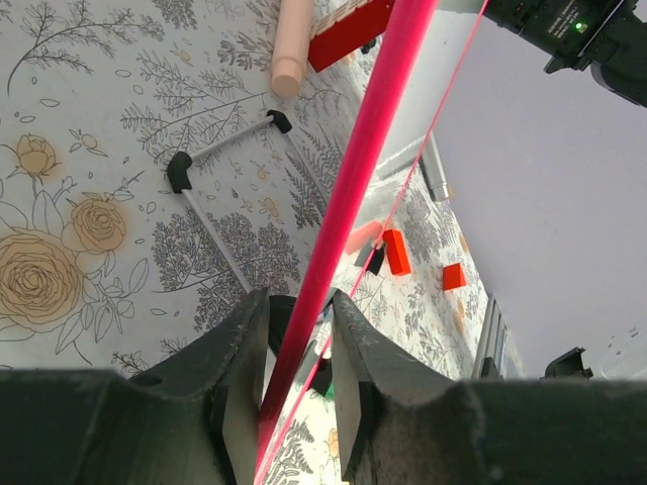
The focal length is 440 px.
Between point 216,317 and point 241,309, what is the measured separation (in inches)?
5.26

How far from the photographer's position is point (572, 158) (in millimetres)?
748

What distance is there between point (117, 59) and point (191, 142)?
62mm

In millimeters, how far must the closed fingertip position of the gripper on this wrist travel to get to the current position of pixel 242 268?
135

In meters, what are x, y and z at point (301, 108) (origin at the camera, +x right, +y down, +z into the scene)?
(-0.021, -0.129, 0.419)

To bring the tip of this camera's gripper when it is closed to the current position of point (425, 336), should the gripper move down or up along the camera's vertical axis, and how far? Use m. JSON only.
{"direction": "down", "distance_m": 0.089}

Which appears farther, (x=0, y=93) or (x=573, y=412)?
(x=0, y=93)

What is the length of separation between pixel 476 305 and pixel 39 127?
693mm

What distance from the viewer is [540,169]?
771 millimetres

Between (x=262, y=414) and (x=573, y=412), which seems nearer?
(x=573, y=412)

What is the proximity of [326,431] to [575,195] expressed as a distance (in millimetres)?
671

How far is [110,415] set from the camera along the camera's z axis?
0.04 m

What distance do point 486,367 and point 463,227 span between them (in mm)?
289

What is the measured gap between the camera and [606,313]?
2.660 feet

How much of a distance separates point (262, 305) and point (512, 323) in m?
0.86

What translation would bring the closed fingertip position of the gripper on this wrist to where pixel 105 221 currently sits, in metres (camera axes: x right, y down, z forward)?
(-0.096, -0.030, 0.056)

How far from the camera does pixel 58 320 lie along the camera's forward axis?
17.2cm

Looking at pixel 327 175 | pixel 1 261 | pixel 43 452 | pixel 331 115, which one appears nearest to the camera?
pixel 43 452

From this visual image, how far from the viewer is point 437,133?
81.4cm

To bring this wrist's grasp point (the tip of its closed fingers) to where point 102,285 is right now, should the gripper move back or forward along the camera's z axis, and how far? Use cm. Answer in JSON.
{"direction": "forward", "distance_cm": 4.4}

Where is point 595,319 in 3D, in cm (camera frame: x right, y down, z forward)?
(50.4, 14.3, 82.0)

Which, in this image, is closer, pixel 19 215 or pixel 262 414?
pixel 262 414

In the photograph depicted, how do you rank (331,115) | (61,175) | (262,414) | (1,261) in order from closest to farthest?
(262,414) < (1,261) < (61,175) < (331,115)

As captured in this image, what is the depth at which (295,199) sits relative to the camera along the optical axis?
36.0 cm

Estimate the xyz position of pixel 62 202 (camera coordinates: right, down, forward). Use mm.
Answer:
(-117, -18, 188)

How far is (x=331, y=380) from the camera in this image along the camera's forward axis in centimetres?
31.5

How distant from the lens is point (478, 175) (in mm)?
810
